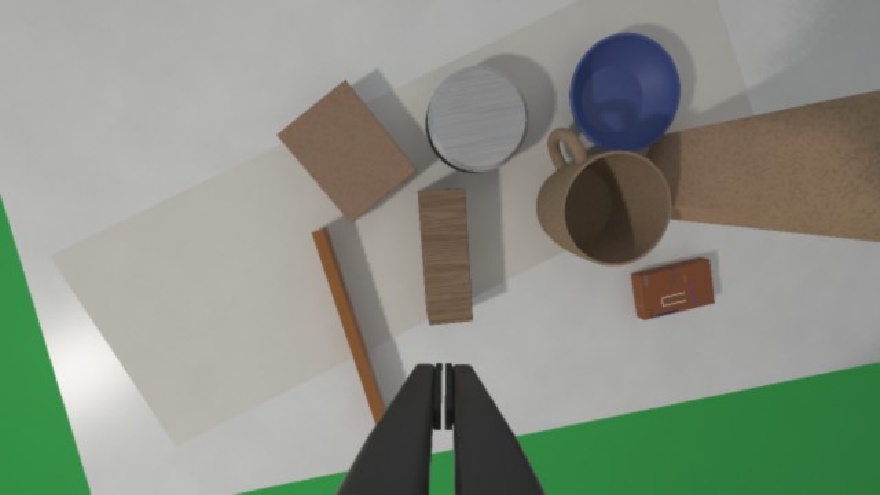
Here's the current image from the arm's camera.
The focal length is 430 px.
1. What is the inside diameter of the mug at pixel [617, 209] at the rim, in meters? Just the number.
0.083
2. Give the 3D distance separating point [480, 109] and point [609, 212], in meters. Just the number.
0.160
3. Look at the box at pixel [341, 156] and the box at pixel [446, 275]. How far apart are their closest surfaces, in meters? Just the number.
0.014
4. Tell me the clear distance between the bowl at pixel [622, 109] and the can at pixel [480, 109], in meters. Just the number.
0.039
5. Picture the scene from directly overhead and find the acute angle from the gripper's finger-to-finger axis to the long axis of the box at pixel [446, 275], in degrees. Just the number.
85
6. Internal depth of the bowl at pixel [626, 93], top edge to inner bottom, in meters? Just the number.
0.024
